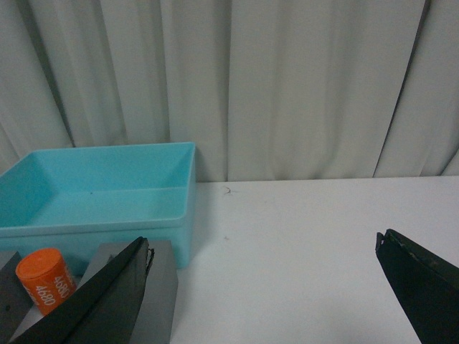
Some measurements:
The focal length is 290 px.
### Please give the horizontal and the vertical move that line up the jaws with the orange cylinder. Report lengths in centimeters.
Shift 21.9 cm left and 19.4 cm down.

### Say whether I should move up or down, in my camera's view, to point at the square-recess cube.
Go down.

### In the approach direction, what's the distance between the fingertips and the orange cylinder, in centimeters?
Still 14.2 cm.

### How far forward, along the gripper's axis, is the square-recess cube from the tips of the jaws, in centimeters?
Close to 12.5 cm.

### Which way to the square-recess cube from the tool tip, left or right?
Left, as far as I can tell.

